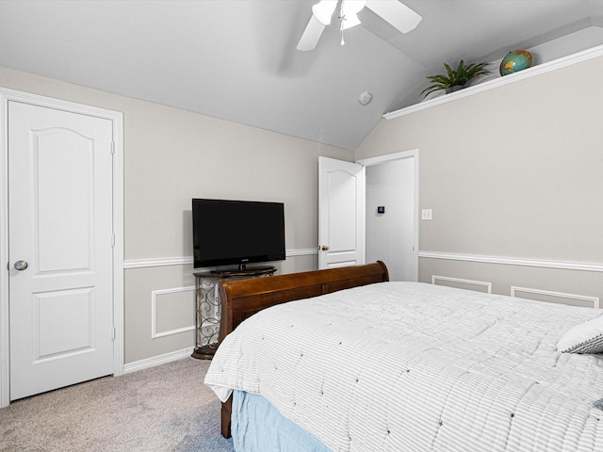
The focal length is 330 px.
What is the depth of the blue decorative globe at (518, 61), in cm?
295.7
